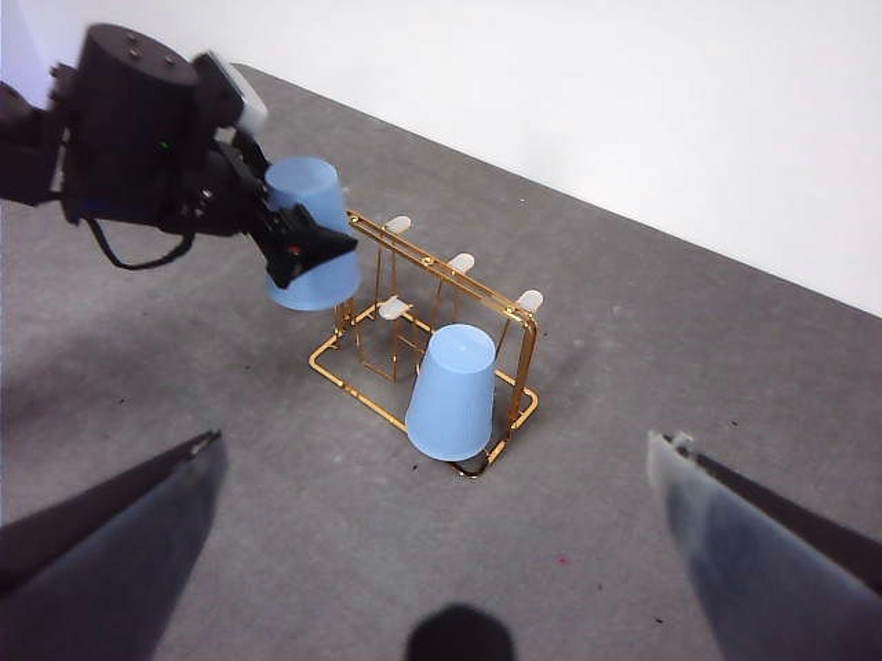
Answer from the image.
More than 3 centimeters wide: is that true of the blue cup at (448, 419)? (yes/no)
yes

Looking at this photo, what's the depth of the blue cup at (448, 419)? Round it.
Roughly 53 centimeters.

